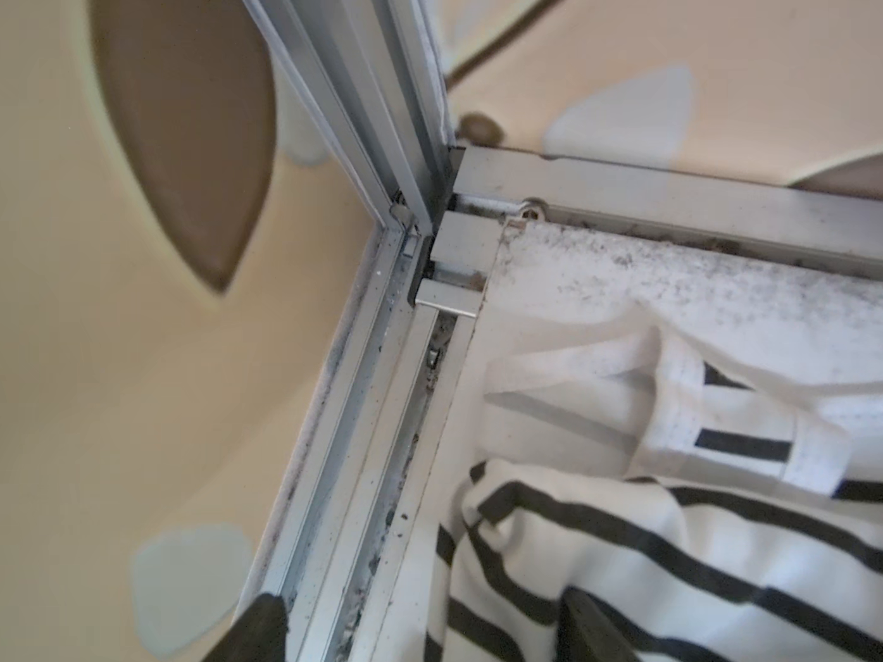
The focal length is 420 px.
How much do the fingers need to go left or right to get in line with the striped cloth near [738, 557] (inches)? Format: JSON Count right as positive. -> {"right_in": 2.8}
To point my fingers straight at the striped cloth near [738, 557], up or down in my image? Format: JSON -> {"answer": "up"}
